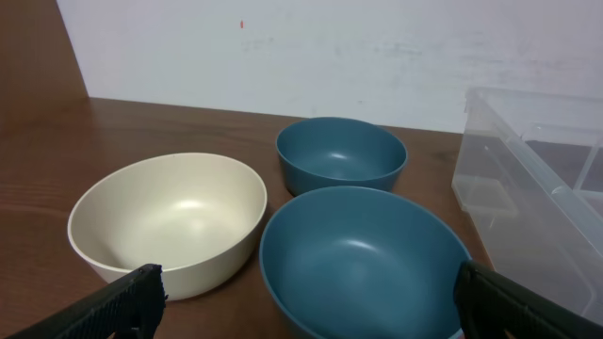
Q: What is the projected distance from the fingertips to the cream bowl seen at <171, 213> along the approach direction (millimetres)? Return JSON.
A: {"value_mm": 224}
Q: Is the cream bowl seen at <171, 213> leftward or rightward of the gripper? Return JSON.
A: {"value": "left"}
